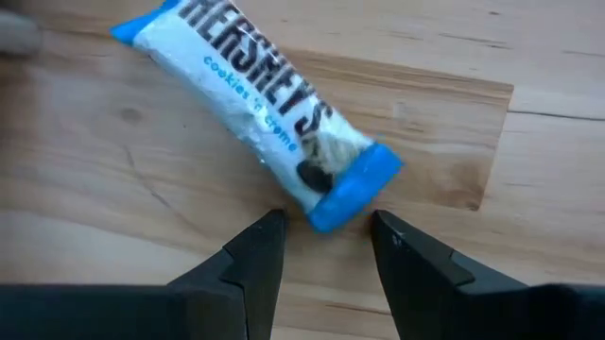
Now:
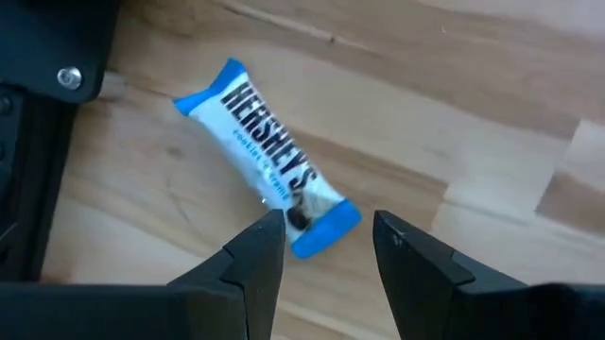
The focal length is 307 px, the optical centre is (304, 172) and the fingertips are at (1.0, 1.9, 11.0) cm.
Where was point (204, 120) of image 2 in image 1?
[158, 46]
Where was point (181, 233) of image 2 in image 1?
[163, 225]
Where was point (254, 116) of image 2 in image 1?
[231, 34]
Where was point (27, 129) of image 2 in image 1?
out of view
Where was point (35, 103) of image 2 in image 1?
out of view
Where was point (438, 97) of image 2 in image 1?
out of view
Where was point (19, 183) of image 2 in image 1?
out of view
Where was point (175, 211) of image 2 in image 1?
[148, 196]
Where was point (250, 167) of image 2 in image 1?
[236, 110]
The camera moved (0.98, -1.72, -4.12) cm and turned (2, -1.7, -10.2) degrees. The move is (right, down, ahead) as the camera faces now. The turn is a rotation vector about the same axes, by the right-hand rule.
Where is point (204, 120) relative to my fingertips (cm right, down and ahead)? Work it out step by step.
In image 1: (158, 46)
Lens distortion: small
Without the rotation = (158, 46) rotated by (-2, 1.7, 10.2) degrees = (194, 37)
Shift in y = 37 - 120 = -83 px
Pixels from centre = 37 - 172 = -135 px
Depth = (focal length * move down - pixels from centre * move ahead) / shift = (307 * (-1.72) - (-135) * (-4.12)) / (-83) = (-528.04 - 556.2) / (-83) = -1084.24 / (-83) = 13.1 cm
Right of the camera = (x - centre x) * depth / focal length = (204 - 304) * 13.1 / 307 = -4.3 cm
Down from the camera = (y - centre y) * depth / focal length = (120 - 172) * 13.1 / 307 = -2.2 cm
Offset = (right, down, depth) - fingertips = (-4.3, -2.2, 13.1) - (1.0, 1.9, 11.0) = (-5.3, -4.1, 2.1) cm
Would closing now pinch that exact spot? no
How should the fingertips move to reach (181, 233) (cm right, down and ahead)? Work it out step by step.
In image 1: (163, 225)
Lens distortion: small
Without the rotation = (163, 225) rotated by (-2, 1.7, 10.2) degrees = (165, 210)
Shift in y = 210 - 233 = -23 px
Pixels from centre = 210 - 172 = 38 px
Depth = (focal length * move down - pixels from centre * move ahead) / shift = (307 * (-1.72) - 38 * (-4.12)) / (-23) = (-528.04 - (-156.56)) / (-23) = -371.48 / (-23) = 16.2 cm
Right of the camera = (x - centre x) * depth / focal length = (181 - 304) * 16.2 / 307 = -6.5 cm
Down from the camera = (y - centre y) * depth / focal length = (233 - 172) * 16.2 / 307 = 3.2 cm
Offset = (right, down, depth) - fingertips = (-6.5, 3.2, 16.2) - (1.0, 1.9, 11.0) = (-7.5, 1.3, 5.2) cm
Would closing now pinch that exact spot? no
